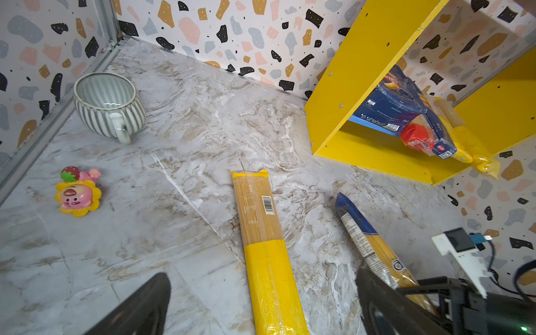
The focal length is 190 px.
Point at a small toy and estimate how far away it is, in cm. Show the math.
Position in the image: (79, 194)
Endpoints: (75, 216), (80, 170)
Span in the image = sqrt((80 - 75)**2 + (216 - 170)**2) = 46 px
Actual span ~ 6.6 cm
Distance from the camera = focal length * actual span / span in the image = 190 * 6.6 / 46 = 27.3 cm
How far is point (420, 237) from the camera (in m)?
0.52
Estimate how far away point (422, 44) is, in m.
0.58
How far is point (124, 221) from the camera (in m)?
0.30
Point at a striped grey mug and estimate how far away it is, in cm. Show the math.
Position in the image: (114, 112)
Endpoints: (97, 133), (120, 75)
Span in the image = sqrt((120 - 97)**2 + (133 - 75)**2) = 62 px
Actual span ~ 10.7 cm
Distance from the camera = focal length * actual span / span in the image = 190 * 10.7 / 62 = 32.8 cm
